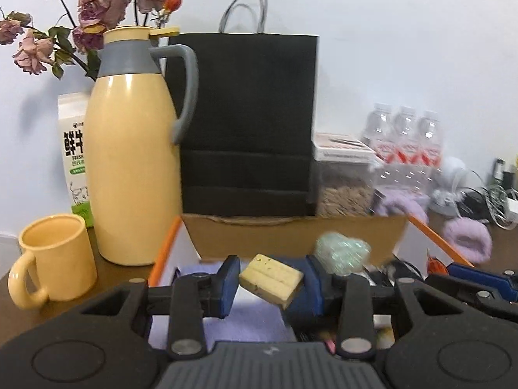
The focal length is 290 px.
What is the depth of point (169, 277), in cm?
26.0
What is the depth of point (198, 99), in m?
0.450
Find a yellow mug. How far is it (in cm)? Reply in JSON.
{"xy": [57, 258], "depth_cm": 24.7}
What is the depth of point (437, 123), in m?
0.556
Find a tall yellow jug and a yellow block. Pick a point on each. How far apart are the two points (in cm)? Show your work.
Tall yellow jug: pixel (134, 131), depth ≈ 30.8 cm
Yellow block: pixel (266, 277), depth ≈ 13.3 cm
Offset in the image plane ≈ 19.3 cm
Depth offset = 30.8 − 13.3 = 17.5 cm
Straight-line distance = √(offset in the image plane² + depth offset²) = √(19.3² + 17.5²) = 26.1 cm
